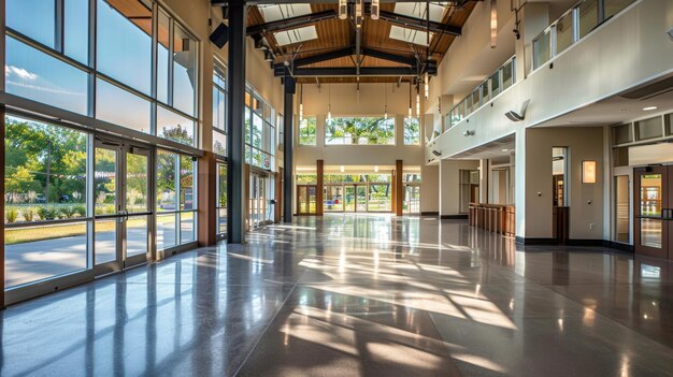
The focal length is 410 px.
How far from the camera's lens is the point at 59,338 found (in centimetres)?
372

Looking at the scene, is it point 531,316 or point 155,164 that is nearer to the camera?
point 531,316

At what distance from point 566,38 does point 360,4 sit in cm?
510

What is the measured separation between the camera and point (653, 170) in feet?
29.9

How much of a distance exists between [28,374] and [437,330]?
341 centimetres

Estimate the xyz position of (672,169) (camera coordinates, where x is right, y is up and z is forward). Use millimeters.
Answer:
(7110, 410, 8625)

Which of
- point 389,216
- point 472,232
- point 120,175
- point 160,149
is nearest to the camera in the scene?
point 120,175

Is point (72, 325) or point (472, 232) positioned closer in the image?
point (72, 325)

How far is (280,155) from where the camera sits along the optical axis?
21547 millimetres

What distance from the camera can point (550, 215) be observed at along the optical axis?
1080 cm

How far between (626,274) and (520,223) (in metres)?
4.20

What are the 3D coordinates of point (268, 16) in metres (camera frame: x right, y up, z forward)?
(-2.49, 6.28, 14.89)

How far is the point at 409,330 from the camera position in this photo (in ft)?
13.1

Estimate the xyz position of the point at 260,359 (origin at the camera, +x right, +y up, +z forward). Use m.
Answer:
(-0.61, -1.37, 3.27)

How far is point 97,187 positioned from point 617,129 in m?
11.7

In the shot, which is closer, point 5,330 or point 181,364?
point 181,364

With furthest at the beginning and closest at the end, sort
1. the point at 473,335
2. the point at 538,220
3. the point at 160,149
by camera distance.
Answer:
the point at 538,220
the point at 160,149
the point at 473,335

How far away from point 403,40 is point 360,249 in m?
11.8

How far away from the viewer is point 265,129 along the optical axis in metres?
18.5

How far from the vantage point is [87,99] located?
6.38 m

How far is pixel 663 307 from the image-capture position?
4875 millimetres

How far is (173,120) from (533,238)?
9.58 meters

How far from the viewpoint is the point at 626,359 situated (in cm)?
331
